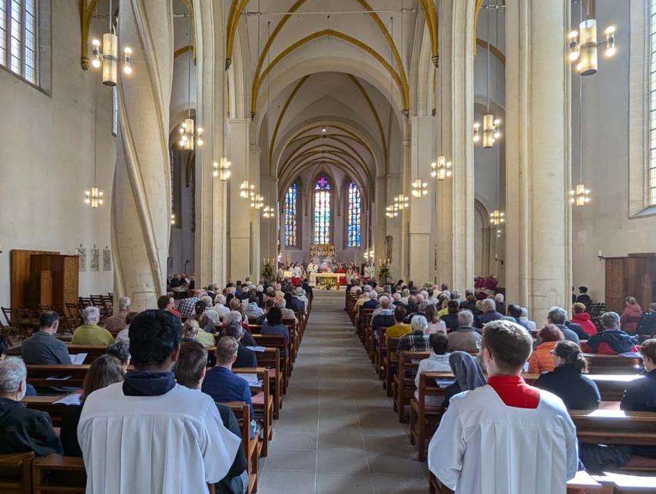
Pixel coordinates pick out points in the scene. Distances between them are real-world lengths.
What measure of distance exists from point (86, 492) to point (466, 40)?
1547cm

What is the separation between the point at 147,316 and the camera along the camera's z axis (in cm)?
233

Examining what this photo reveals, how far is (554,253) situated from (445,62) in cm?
899

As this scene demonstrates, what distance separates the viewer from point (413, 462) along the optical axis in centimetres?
518

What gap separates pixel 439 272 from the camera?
16.7 metres

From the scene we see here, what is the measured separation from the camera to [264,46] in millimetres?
22131

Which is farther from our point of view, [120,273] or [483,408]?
[120,273]

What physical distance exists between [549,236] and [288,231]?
45.2m

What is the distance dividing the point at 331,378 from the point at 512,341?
22.4ft

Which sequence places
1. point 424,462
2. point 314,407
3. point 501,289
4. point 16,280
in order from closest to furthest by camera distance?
point 424,462
point 314,407
point 16,280
point 501,289

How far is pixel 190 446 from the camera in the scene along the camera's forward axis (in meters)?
2.31

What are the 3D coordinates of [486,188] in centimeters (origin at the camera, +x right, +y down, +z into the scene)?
(753, -279, 2746)

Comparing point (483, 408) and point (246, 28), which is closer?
point (483, 408)

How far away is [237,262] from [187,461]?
20.4 m

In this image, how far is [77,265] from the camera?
1584 cm

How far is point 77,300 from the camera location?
15522mm

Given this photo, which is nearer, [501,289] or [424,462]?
[424,462]

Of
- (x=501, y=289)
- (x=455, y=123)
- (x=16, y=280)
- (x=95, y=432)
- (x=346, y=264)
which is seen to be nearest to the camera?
(x=95, y=432)

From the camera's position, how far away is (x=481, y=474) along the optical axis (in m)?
2.33

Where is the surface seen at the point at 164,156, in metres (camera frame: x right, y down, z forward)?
(-2.54, -1.40, 8.51)

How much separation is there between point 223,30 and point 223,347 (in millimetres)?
14625

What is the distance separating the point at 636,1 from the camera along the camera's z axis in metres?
15.3

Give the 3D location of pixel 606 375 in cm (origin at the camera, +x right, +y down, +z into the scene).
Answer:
(267, 125, 558)
